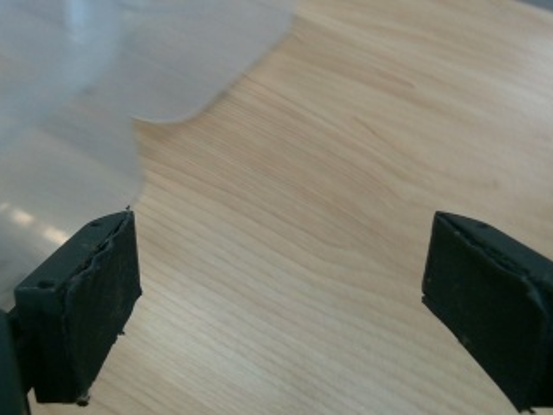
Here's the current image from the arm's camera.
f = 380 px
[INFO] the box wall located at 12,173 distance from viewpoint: 20.0 cm
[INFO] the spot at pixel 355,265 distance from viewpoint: 20.0 cm
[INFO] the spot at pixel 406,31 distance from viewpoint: 32.7 cm
